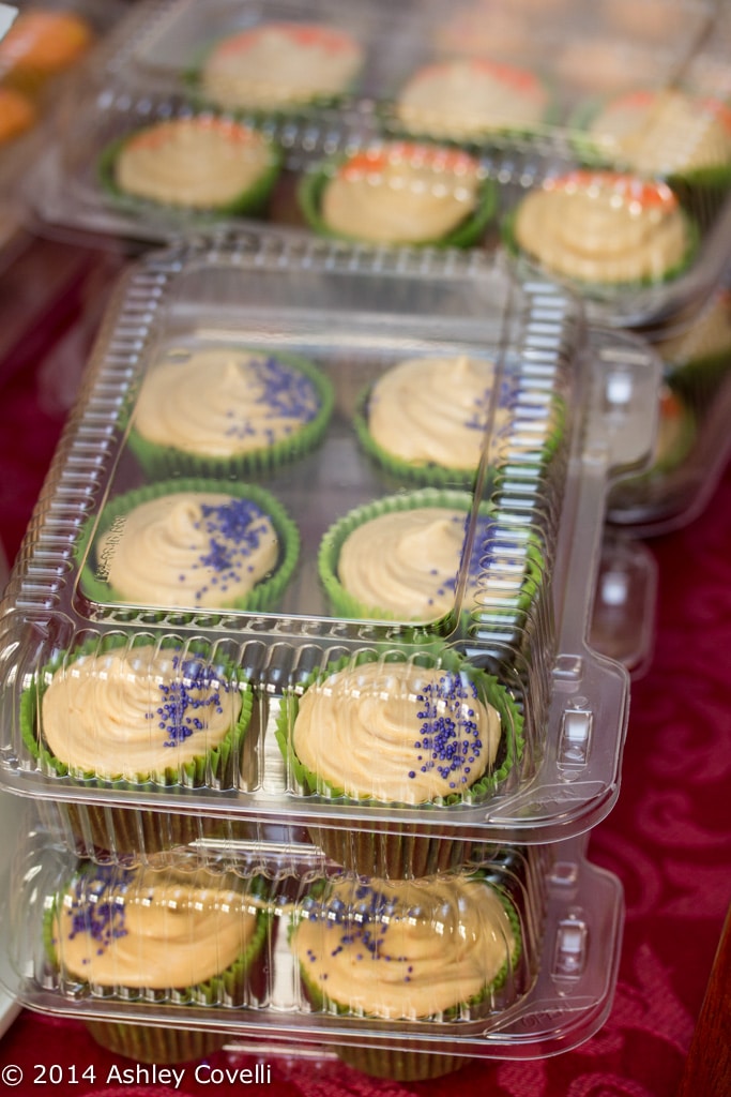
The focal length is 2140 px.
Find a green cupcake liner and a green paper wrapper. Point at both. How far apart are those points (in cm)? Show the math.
Green cupcake liner: pixel (424, 659), depth ≈ 59.7 cm
Green paper wrapper: pixel (394, 836), depth ≈ 59.7 cm
Difference in the image plane ≈ 5.0 cm
Depth difference = 59.7 - 59.7 = 0.0 cm
Total distance = √(difference in the image plane² + depth difference²) = √(5.0² + 0.0²) = 5.0 cm
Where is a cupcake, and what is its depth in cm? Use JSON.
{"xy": [399, 750], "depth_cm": 58.7}
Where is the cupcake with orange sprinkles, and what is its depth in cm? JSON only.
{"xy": [400, 196], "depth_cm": 85.2}
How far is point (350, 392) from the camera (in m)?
0.712
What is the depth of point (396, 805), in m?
0.586
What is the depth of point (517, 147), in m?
0.860
